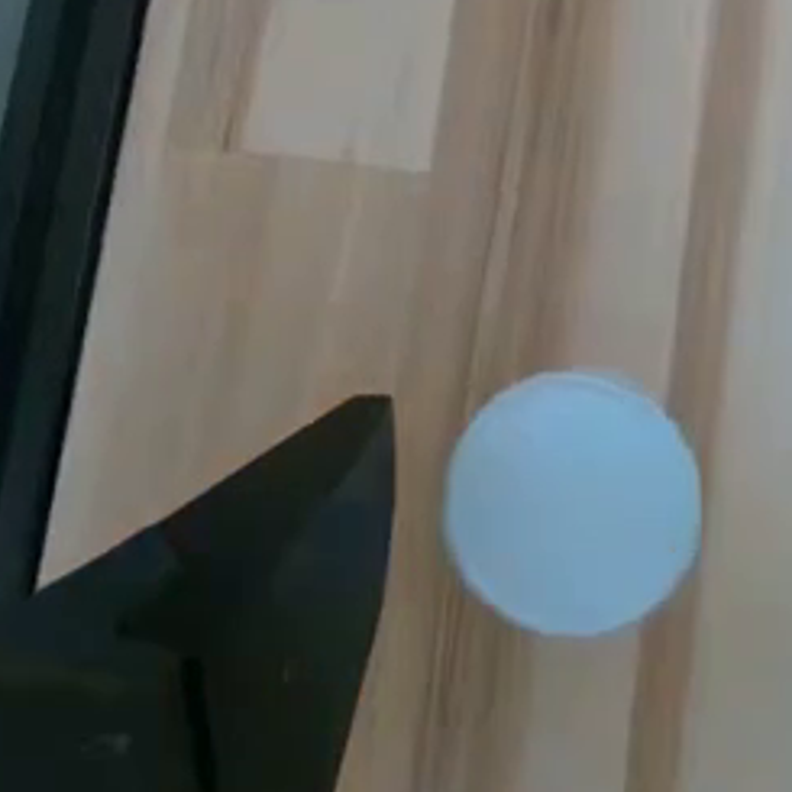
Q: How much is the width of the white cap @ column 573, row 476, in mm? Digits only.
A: 26
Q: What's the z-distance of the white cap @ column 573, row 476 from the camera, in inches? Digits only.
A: 4.3
